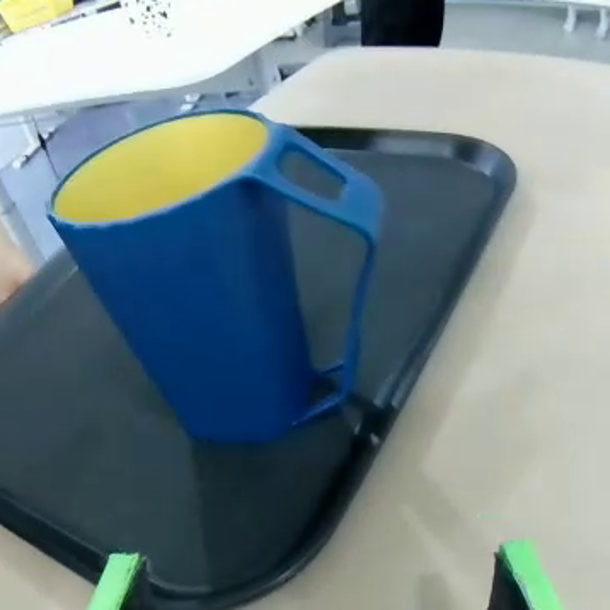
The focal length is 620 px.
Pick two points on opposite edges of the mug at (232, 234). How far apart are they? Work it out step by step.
Actual size ~ 13.5 cm
Opposite edges: (159, 121), (342, 403)
Apparent size = sqrt((342 - 159)**2 + (403 - 121)**2) = 336 px
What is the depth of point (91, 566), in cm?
21.9
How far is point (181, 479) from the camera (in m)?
0.250
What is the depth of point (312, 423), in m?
0.257
